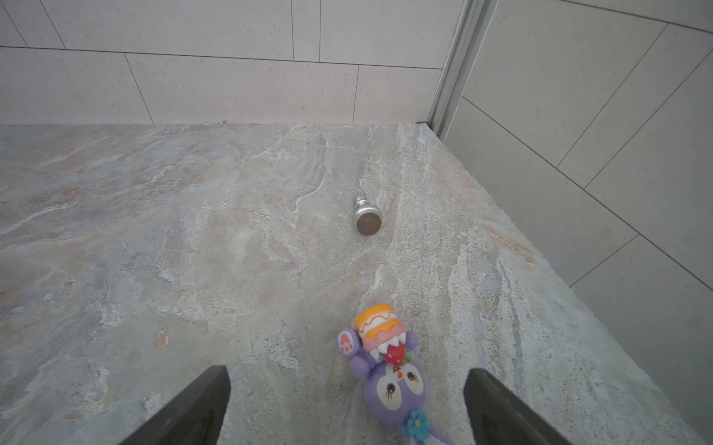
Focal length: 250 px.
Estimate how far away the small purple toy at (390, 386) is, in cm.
14.3
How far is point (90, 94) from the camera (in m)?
0.339
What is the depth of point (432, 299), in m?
0.210
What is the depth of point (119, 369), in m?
0.156
